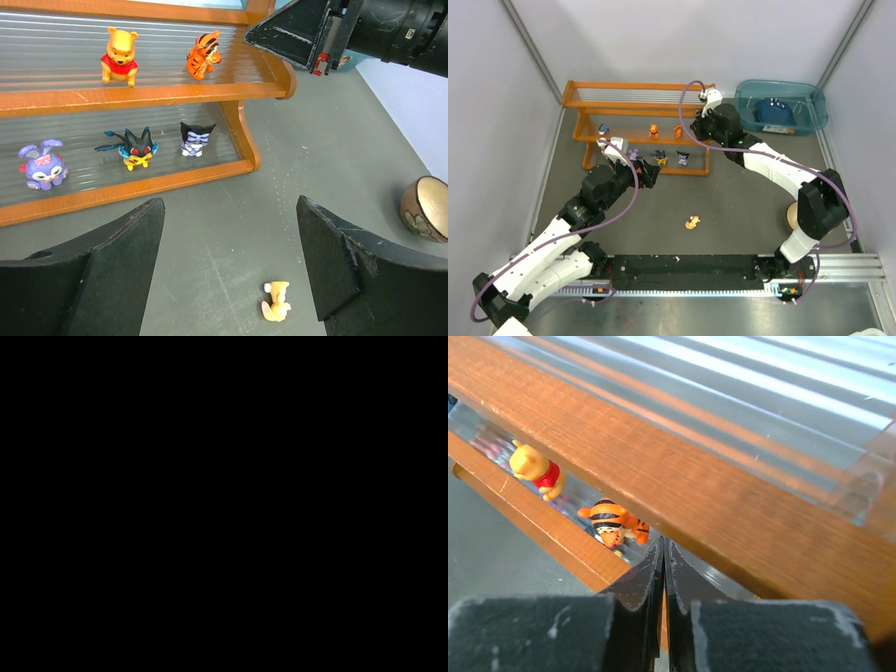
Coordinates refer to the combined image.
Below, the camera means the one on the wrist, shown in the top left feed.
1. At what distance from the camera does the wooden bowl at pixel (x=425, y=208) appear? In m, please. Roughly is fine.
Approximately 0.51 m.
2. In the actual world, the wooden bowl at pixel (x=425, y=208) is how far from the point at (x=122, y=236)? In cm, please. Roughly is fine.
Somewhere around 58 cm.
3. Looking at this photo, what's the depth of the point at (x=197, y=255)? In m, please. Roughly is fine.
Depth: 0.37 m.
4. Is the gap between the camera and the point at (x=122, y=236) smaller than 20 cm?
Yep.
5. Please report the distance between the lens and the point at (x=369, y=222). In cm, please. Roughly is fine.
Approximately 51 cm.
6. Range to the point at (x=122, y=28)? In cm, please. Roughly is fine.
Depth: 30 cm.
